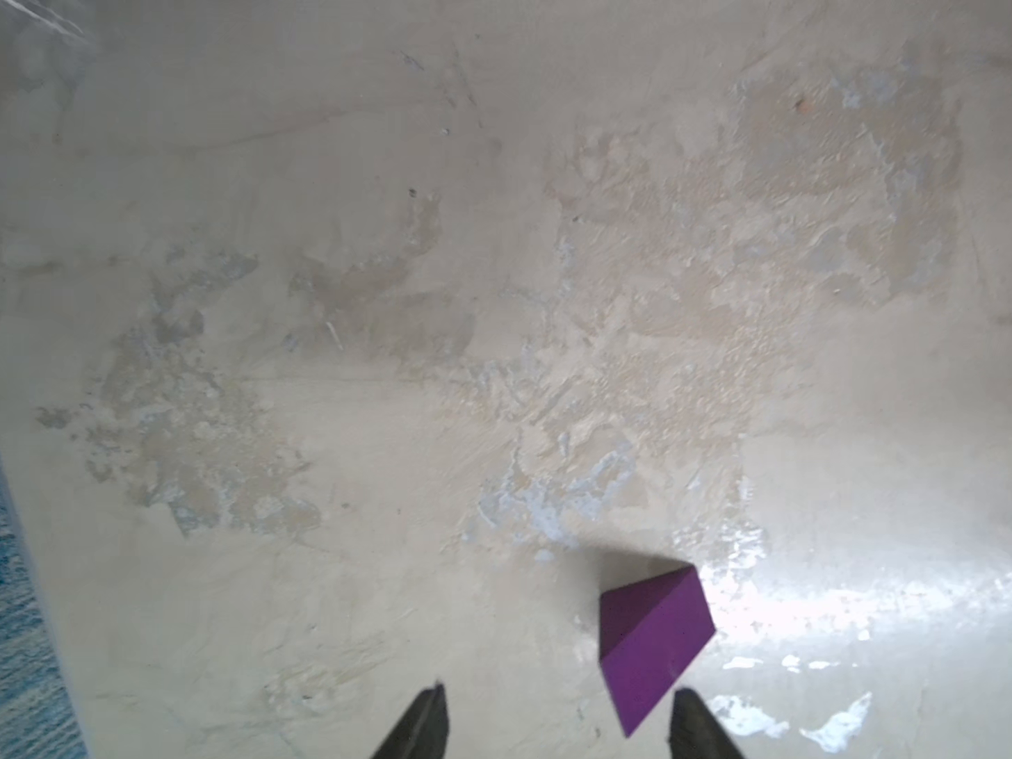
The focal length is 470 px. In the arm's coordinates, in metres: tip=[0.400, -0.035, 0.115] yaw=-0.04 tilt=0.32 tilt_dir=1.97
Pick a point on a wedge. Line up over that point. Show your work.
Wedge: pixel (652, 643)
Spot straight below the gripper: (588, 490)
Gap right in the picture ~ 0.026 m
Gap up in the picture ~ -0.041 m
Picture right, in the arm's axes = (cos(yaw), sin(yaw)) = (cos(-0.04), sin(-0.04)) = (0.999, -0.040)
Picture up, in the arm's axes = (-sin(yaw), cos(yaw)) = (0.040, 0.999)
Move = gap right * picture right + gap up * picture up = 0.026 * (0.999, -0.040) + (-0.041) * (0.040, 0.999) = (0.024, -0.042) m
Target = tip + move = (0.400, -0.035) + (0.024, -0.042) = (0.424, -0.077) m
Length of the move = sqrt(0.024**2 + (-0.042)**2) = 0.048 m
Already lined up (within 0.02 m)? 0.048 >= 0.02, so no
